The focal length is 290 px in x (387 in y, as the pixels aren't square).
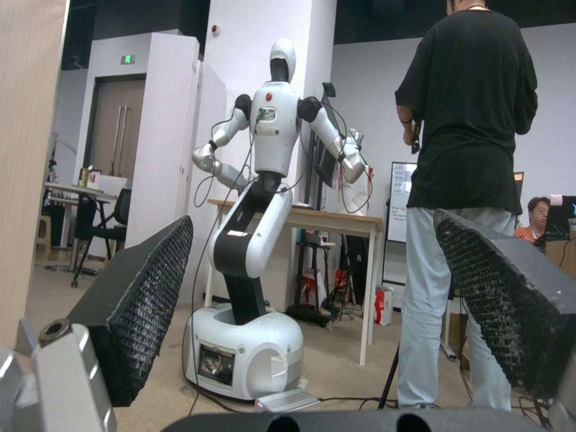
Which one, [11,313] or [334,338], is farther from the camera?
[334,338]

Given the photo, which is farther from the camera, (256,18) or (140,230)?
(256,18)

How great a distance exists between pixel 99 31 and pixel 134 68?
90.6cm

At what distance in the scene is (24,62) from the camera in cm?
111.5

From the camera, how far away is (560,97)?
10.915 ft

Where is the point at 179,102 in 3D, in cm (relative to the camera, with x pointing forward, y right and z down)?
(218.8, -83.2, -64.0)

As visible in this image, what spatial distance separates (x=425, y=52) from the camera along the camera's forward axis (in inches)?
47.04

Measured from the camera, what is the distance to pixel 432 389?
105.8 cm

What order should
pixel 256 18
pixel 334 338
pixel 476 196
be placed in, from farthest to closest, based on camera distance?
pixel 256 18
pixel 334 338
pixel 476 196

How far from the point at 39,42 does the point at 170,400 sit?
3.846 feet

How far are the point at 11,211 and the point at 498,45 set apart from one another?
6.156 ft

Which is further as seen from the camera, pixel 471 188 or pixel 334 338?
pixel 334 338

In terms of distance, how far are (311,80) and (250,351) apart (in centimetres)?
216.7

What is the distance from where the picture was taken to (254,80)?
2714 mm

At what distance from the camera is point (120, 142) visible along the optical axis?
408.4 cm

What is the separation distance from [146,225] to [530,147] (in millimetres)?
4102

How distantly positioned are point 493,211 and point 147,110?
2241 mm

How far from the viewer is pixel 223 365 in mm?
1100

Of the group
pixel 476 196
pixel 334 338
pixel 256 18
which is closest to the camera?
pixel 476 196

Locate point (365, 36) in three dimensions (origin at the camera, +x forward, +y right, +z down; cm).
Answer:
(415.7, 107.7, -191.9)

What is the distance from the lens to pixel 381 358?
6.030ft

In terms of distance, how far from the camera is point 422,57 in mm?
1204

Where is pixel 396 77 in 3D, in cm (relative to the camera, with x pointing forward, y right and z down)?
(398.7, 146.9, -141.9)
